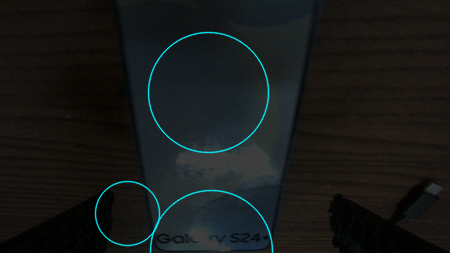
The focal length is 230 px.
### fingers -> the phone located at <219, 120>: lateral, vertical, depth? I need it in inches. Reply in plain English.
You'd move 0.1 inches left, 1.1 inches up and 1.0 inches forward.

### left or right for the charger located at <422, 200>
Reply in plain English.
Going by the photo, right.

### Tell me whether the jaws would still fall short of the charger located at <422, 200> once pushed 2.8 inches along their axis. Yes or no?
No

